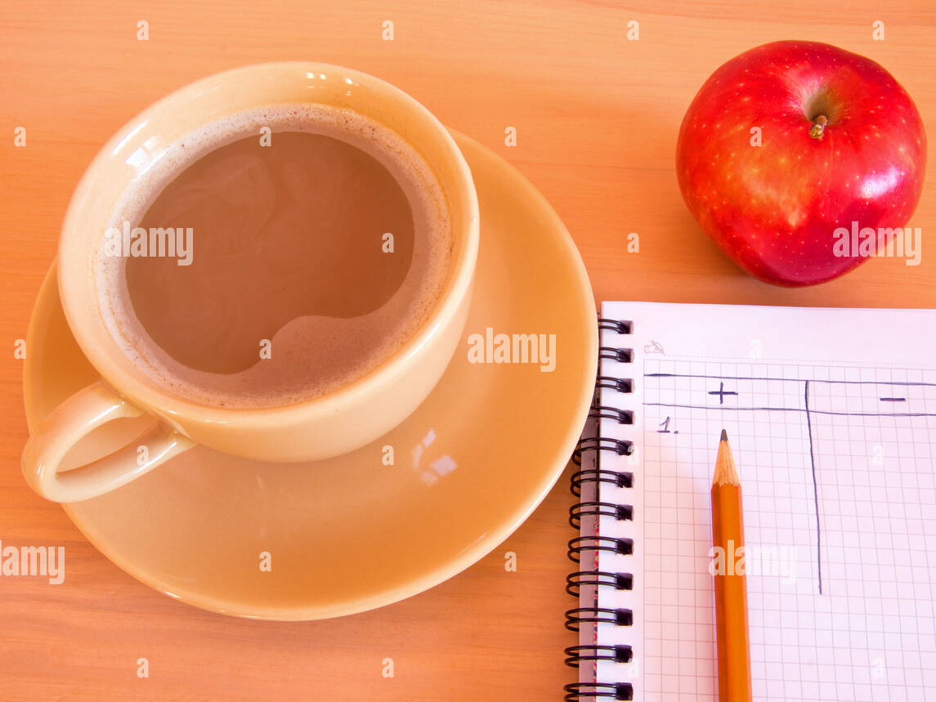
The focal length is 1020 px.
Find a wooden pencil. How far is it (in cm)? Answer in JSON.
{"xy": [731, 583], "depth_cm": 26.6}
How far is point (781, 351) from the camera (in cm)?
29.9
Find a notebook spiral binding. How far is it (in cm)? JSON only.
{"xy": [599, 541], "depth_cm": 27.9}
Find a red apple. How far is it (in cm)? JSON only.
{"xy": [799, 158], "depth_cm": 28.4}
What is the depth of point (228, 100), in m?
0.271
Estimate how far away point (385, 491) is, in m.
0.270
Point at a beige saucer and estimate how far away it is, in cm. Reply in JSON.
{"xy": [356, 491], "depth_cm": 27.0}
